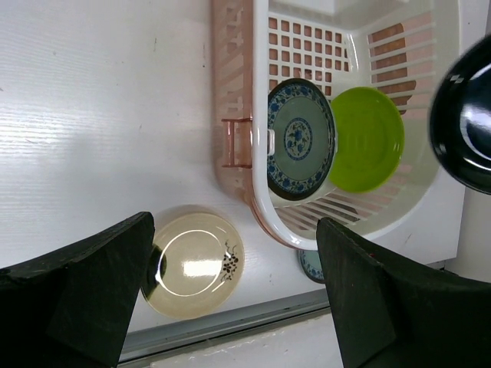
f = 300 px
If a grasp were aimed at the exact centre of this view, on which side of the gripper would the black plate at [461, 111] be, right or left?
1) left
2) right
2
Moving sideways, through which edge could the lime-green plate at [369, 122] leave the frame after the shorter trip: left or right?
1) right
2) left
1
